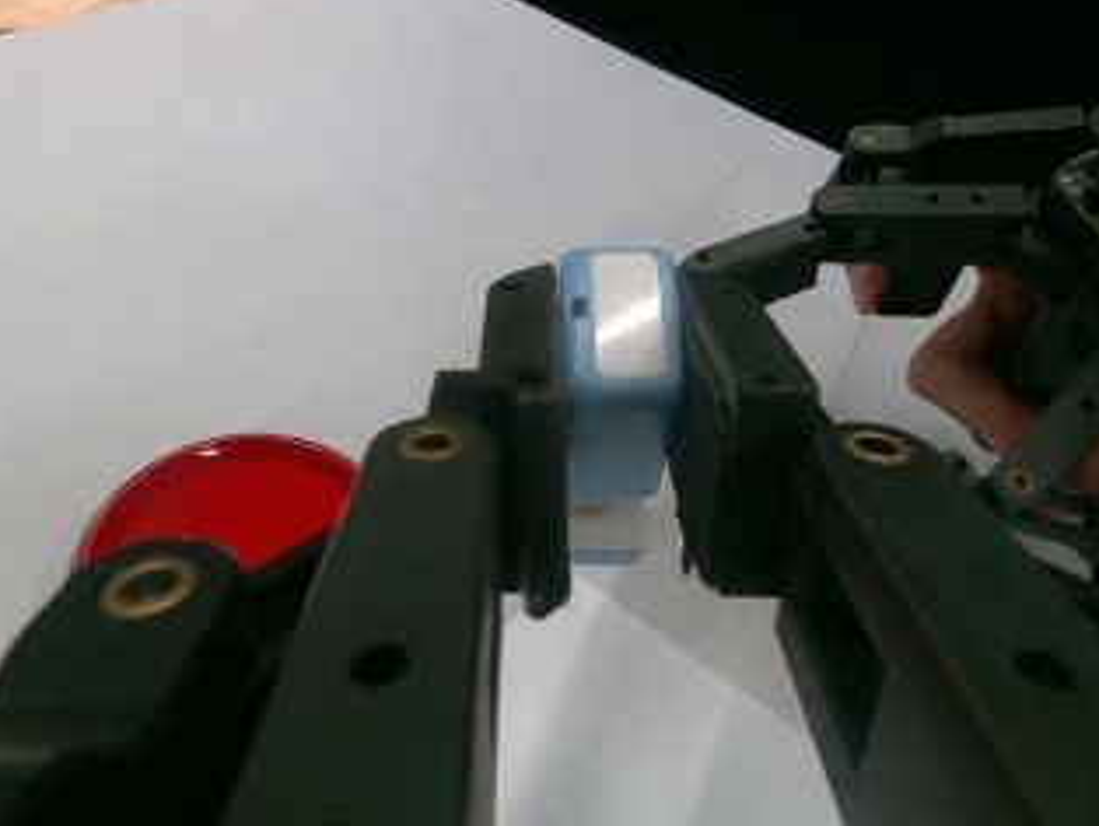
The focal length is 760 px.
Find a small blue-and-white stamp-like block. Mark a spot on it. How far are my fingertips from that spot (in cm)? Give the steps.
Where the fingertips would meet: pixel (593, 373), depth ~ 10.8 cm
Small blue-and-white stamp-like block: pixel (617, 281), depth ~ 11.1 cm
Forward = object depth - fingertip depth = 11.1 - 10.8 = 0.3 cm
Right of the fingertips ~ 0.4 cm
Down from the fingertips ~ -1.4 cm
Total distance = sqrt(forward**2 + right**2 + down**2) = sqrt(0.3**2 + 0.4**2 + (-1.4)**2) = 1.5 cm
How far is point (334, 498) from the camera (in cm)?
20.7
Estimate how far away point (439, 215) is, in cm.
32.0
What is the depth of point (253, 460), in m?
0.21
